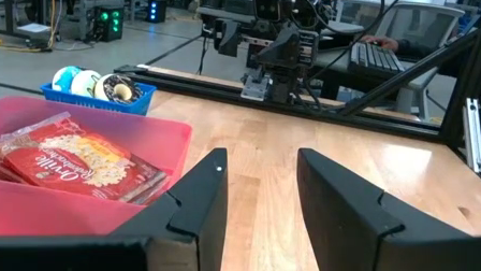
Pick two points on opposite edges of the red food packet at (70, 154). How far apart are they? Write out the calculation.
True size ≈ 18.0 cm
Opposite edges: (3, 142), (164, 173)
Size in pixels = √((164 − 3)² + (173 − 142)²) = 164 px
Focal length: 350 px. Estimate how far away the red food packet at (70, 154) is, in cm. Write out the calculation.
Distance from the camera = focal length × true size / size in pixels = 350 × 18.0 / 164 = 38.4 cm
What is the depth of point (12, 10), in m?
3.961
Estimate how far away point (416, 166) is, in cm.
59.7
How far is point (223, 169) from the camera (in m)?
0.090
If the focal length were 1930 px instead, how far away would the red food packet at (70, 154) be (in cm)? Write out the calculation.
Distance from the camera = focal length × true size / size in pixels = 1930 × 18.0 / 164 = 211.8 cm
